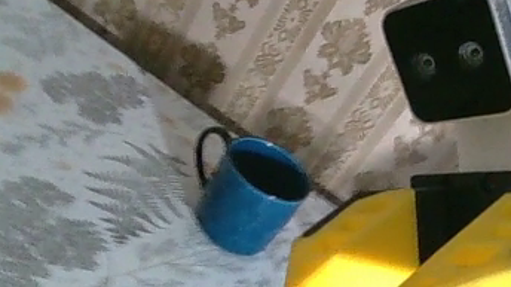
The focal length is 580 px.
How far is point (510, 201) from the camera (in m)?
0.160
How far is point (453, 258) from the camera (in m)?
0.137
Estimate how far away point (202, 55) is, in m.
0.754
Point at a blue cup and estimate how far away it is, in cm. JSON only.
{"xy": [274, 173], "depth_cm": 59.0}
